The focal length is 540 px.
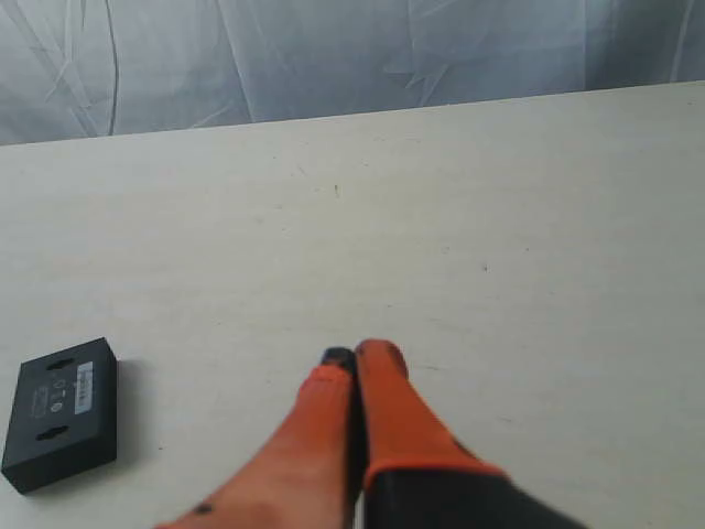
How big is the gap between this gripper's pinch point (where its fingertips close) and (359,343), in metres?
0.240

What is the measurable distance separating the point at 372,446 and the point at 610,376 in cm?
27.3

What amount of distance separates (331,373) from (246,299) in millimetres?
317

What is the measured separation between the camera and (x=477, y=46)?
28.19 inches

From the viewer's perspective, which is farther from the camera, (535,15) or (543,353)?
(535,15)

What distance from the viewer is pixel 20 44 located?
0.801 m

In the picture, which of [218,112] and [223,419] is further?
[218,112]

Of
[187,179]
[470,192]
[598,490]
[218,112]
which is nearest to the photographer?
[598,490]

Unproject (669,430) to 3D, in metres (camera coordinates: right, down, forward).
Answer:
(0.164, 0.097, 0.283)

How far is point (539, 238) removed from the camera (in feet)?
1.389

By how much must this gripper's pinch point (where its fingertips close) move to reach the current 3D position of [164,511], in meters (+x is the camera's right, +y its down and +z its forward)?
(-0.097, 0.105, 0.161)

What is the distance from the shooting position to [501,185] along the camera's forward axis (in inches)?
19.38

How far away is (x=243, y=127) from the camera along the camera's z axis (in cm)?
67.9

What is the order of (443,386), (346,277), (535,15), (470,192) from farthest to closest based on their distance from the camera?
(535,15) > (470,192) > (346,277) > (443,386)

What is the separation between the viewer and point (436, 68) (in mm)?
741

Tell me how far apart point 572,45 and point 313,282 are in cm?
50.4

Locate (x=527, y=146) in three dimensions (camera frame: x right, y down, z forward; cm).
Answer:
(17.7, -9.6, 54.7)

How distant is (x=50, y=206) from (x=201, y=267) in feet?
0.759

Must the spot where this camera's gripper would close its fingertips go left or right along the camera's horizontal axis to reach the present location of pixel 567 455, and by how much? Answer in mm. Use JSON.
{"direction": "right", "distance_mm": 109}

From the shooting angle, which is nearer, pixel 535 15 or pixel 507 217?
pixel 507 217

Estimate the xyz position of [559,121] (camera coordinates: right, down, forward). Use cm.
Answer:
(22.1, -12.7, 58.2)

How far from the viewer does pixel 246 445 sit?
30.7 centimetres

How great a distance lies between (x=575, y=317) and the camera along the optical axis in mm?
353

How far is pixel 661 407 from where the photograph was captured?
29.4 centimetres

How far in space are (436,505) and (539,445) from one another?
0.250 metres

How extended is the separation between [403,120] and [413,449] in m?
0.585

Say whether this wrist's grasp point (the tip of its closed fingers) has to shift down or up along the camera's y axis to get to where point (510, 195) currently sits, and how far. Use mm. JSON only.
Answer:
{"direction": "up", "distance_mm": 74}
